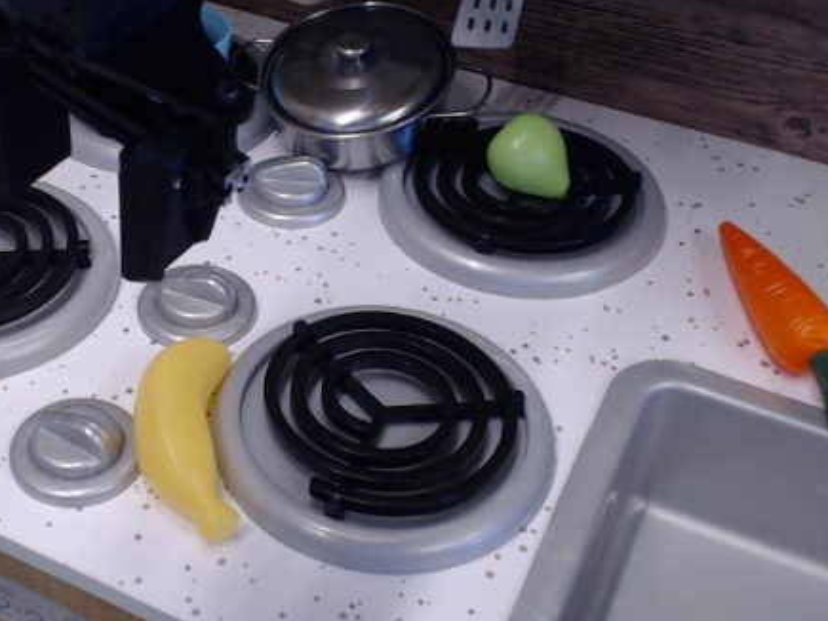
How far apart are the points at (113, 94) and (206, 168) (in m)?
0.035
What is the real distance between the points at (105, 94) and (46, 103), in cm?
4.6
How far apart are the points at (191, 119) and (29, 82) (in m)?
0.054
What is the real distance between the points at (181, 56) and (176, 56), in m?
0.001
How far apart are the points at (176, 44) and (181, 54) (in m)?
0.004
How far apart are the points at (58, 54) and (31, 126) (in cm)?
6.0
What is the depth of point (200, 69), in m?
0.265
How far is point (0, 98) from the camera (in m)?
0.309
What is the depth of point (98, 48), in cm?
26.5
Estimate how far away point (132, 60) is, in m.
0.266
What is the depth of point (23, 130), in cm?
32.4
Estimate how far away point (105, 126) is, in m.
0.288
